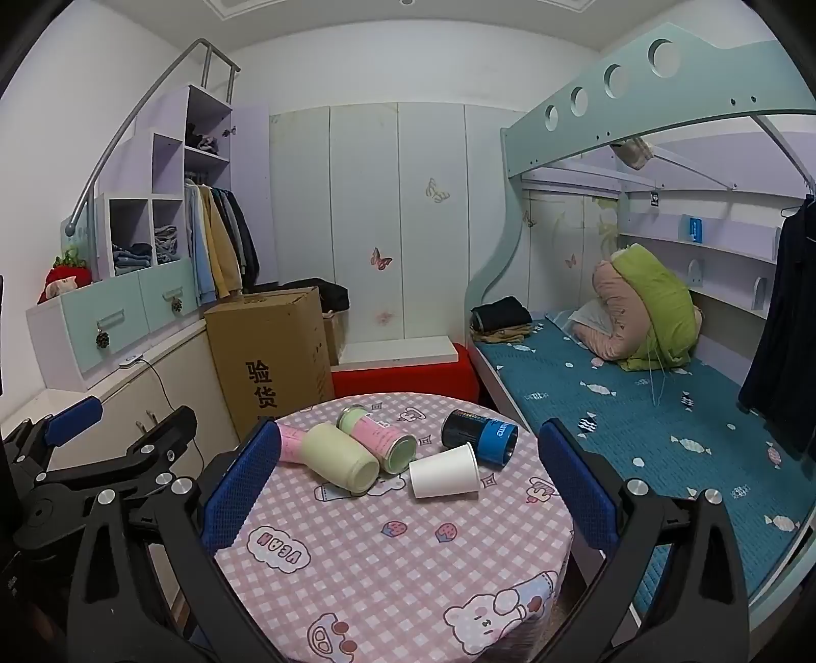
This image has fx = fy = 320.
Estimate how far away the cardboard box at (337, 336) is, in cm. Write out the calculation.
Actual size ≈ 24.2 cm
Edge pixels: (335, 312), (340, 356)
Apparent size = √((340 - 335)² + (356 - 312)²) = 44 px
Distance from the camera = focal length · actual size / apparent size = 320 · 24.2 / 44 = 176.0 cm
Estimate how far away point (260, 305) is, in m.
1.115
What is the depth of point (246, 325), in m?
1.111
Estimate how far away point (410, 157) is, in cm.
160.5
